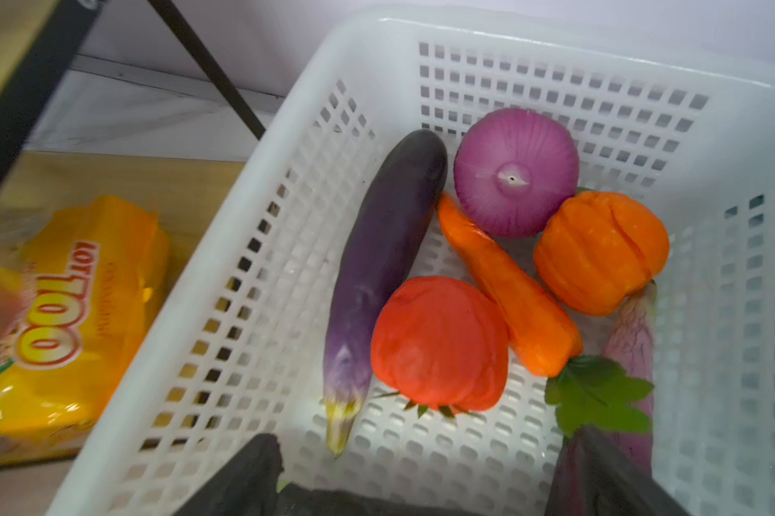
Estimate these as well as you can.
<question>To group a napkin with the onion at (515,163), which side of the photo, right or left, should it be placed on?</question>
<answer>right</answer>
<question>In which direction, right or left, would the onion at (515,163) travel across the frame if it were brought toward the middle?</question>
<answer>left</answer>
